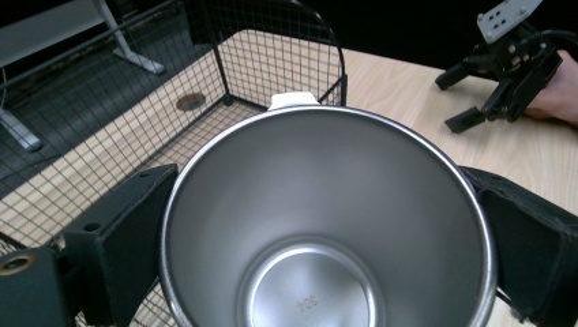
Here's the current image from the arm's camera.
> Which is nearer to us in this shot, the spot at pixel (x=243, y=55) or the spot at pixel (x=134, y=143)? Use a full sentence.
Checking the spot at pixel (x=243, y=55) against the spot at pixel (x=134, y=143), the one with less depth is the spot at pixel (x=134, y=143).
> Find the distance between the spot at pixel (x=522, y=160) and the camera. Use a full sentence.
The scene depth at the spot at pixel (x=522, y=160) is 34.6 centimetres.
> Is the spot at pixel (x=232, y=105) farther from the camera than the steel cup at (x=327, y=225)? True or false?
True.
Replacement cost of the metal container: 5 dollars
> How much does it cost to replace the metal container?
5 dollars
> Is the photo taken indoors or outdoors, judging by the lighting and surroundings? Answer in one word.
Indoors
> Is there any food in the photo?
No, there is no food in the photo.
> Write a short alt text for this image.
A gripper holds a shiny metal container above a wooden table, with a black wire basket behind it.
